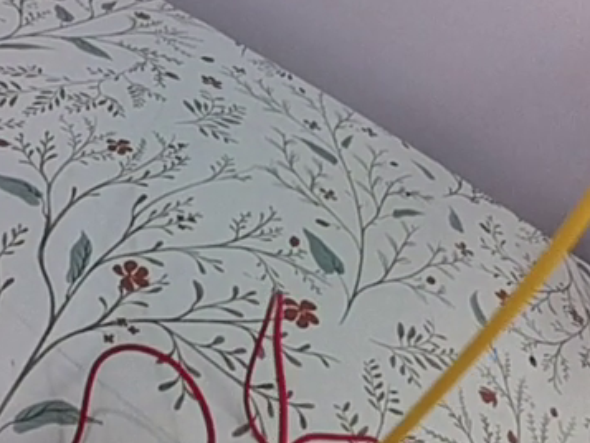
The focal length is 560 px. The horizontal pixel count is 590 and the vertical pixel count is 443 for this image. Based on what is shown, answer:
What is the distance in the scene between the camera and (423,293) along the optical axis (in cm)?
30.3

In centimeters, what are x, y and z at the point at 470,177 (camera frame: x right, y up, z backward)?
(17.1, 4.3, -53.1)

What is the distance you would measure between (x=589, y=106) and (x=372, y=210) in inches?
10.61

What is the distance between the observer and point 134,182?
264mm

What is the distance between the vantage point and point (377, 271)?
0.300 metres

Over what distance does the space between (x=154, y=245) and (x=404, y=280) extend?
0.139 meters

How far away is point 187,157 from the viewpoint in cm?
30.0

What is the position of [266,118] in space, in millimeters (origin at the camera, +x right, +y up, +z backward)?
(-19, 71, -384)

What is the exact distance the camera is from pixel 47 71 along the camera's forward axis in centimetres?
30.3

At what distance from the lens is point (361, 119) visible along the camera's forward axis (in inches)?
18.20

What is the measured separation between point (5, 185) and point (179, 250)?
8.2cm

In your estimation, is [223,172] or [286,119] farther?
[286,119]

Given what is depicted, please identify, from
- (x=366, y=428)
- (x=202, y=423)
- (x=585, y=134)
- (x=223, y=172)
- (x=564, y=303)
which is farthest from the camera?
(x=585, y=134)

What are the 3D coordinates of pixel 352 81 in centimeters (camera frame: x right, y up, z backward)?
(5.5, 13.3, -52.3)

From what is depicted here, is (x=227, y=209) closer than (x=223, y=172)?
Yes

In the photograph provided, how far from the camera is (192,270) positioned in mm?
236

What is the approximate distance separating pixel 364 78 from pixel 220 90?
0.605 ft

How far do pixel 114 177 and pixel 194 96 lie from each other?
11.8 centimetres

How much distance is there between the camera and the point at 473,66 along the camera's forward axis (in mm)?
484

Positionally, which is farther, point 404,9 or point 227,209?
point 404,9

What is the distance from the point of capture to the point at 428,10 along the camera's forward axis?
473mm

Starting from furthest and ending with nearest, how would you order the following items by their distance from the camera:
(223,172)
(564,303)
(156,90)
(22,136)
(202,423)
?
(564,303)
(156,90)
(223,172)
(22,136)
(202,423)

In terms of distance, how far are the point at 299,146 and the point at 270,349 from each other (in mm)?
183
